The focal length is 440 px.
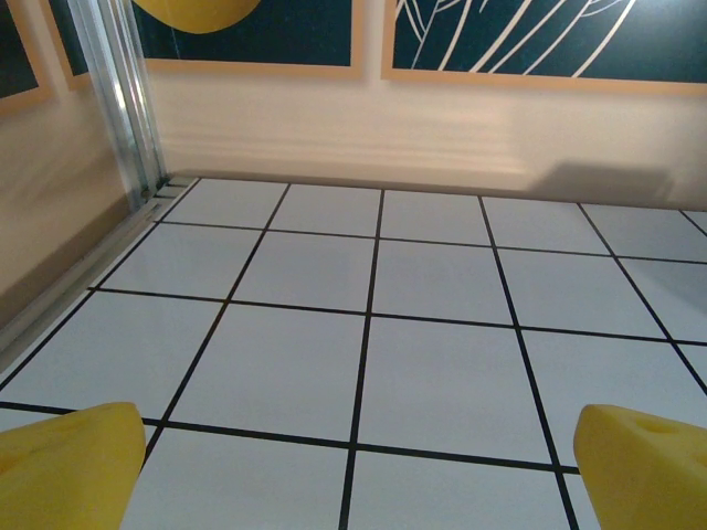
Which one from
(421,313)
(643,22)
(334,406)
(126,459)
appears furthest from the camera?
(643,22)

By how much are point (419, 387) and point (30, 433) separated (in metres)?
0.20

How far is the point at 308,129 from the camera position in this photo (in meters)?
0.47

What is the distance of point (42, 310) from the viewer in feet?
0.96

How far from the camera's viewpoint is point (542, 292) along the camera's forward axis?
1.057 feet

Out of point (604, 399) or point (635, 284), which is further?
point (635, 284)

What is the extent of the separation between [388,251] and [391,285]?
0.150 feet

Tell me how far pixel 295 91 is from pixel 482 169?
0.21m

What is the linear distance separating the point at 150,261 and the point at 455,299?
0.778ft

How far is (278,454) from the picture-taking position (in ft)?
0.70

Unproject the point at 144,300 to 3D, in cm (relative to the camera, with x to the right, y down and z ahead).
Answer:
(-14.5, 2.3, 30.5)

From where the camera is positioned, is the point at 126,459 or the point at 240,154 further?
the point at 240,154

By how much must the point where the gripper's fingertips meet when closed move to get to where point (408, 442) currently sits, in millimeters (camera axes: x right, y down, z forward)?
(27, 54, 126)

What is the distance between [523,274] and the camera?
1.116ft

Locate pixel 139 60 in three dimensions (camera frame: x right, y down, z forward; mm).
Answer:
(-218, -213, 445)

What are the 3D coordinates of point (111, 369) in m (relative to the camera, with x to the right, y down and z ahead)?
(-0.141, 0.060, 0.254)

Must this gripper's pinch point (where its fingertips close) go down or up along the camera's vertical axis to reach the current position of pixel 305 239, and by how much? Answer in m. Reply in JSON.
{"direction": "up", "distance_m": 0.059}

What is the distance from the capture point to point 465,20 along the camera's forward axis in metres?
0.40

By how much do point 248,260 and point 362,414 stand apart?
0.557 ft

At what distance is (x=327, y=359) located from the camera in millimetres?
264

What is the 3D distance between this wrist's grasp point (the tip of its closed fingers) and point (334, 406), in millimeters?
149

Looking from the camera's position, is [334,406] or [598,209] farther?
[598,209]

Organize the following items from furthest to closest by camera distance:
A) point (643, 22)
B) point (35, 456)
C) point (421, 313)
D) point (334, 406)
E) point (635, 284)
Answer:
point (643, 22), point (635, 284), point (421, 313), point (334, 406), point (35, 456)

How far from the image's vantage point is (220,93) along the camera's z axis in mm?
459

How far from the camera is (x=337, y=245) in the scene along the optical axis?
368 mm

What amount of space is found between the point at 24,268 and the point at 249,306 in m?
0.21

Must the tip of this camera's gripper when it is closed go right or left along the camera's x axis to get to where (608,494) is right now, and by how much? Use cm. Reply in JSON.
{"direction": "right", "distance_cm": 4.8}
